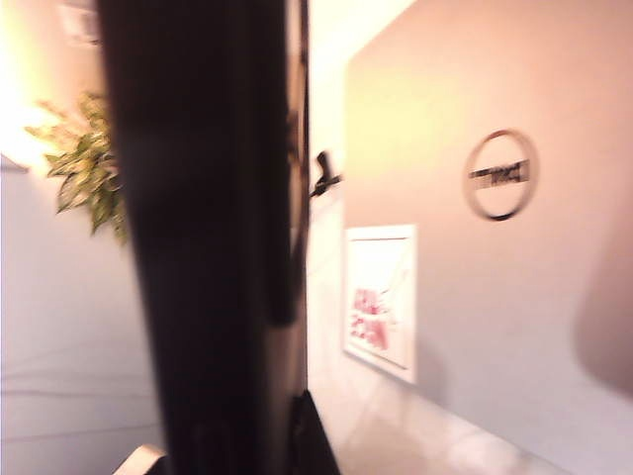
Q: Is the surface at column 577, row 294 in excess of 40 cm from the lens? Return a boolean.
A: false
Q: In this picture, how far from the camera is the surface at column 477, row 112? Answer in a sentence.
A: It's about 21.1 cm away.
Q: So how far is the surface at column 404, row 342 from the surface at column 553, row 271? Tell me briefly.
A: Close to 11.3 cm.
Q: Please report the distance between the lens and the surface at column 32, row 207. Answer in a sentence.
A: I'd estimate 92.0 cm.
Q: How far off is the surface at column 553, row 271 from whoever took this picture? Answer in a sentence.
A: I'd estimate 17.1 cm.
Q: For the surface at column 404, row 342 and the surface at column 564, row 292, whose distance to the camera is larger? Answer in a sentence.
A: The surface at column 404, row 342 is further.
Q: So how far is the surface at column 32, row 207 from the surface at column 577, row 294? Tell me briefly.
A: Estimated: 102.3 cm.
